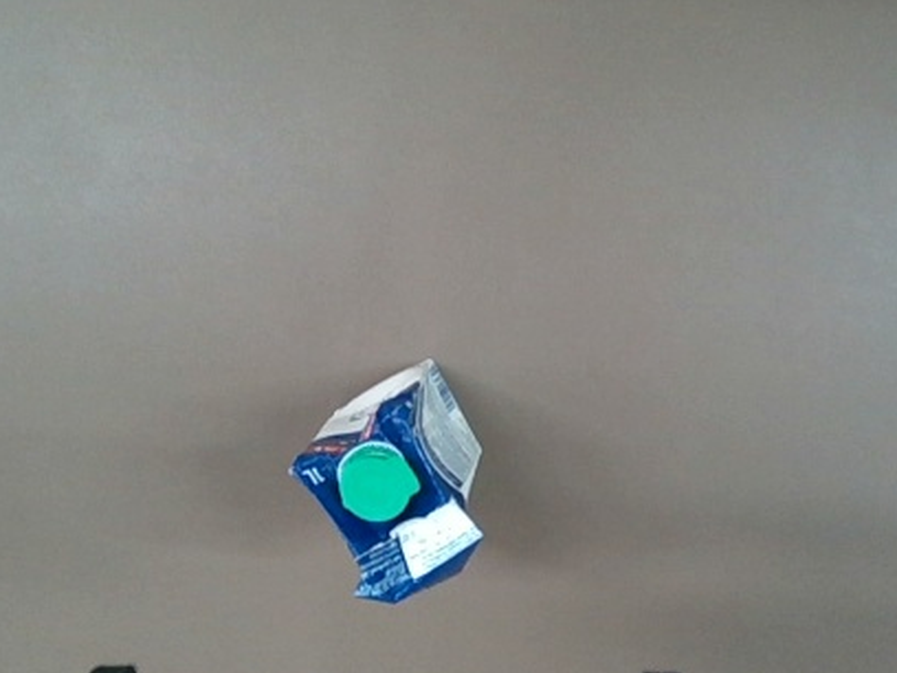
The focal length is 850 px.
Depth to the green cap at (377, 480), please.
About 0.367 meters.
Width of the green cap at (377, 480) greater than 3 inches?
no
